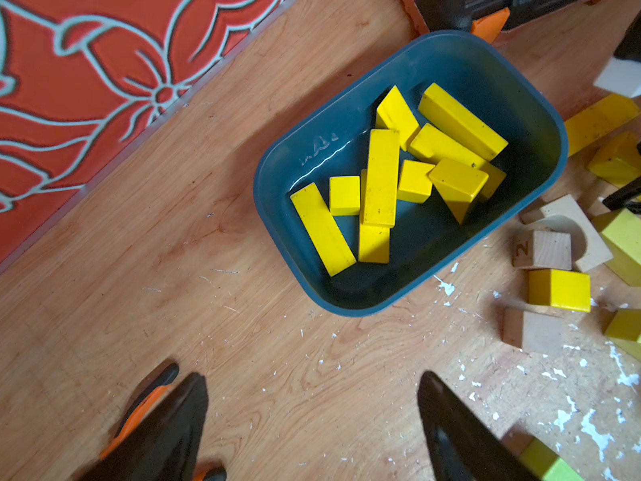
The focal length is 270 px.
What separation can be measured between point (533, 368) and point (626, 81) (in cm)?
22.2

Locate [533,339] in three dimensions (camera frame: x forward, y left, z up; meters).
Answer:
(0.230, -0.174, -0.076)

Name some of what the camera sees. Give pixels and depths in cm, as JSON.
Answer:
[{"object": "dark blue bin", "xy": [379, 300], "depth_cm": 22.3}]

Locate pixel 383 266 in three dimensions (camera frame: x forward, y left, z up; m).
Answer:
(0.276, -0.063, -0.024)

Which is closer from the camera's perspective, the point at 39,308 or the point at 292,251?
the point at 292,251

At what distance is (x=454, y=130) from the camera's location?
0.897ft

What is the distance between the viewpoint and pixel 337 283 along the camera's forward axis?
27.7cm

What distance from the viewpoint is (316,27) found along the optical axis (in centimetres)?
33.1

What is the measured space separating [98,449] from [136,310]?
0.134 metres

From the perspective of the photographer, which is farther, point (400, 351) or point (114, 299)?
point (114, 299)

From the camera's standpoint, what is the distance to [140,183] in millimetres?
320

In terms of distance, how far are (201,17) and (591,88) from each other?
17.03 inches

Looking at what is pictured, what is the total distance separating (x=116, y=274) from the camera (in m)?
0.304

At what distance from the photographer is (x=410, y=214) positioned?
28.2 centimetres

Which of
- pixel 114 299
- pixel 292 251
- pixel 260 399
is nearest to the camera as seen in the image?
pixel 292 251

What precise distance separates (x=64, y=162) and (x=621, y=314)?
59.3 centimetres

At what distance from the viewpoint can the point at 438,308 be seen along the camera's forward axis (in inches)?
10.55

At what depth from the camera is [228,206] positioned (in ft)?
1.000
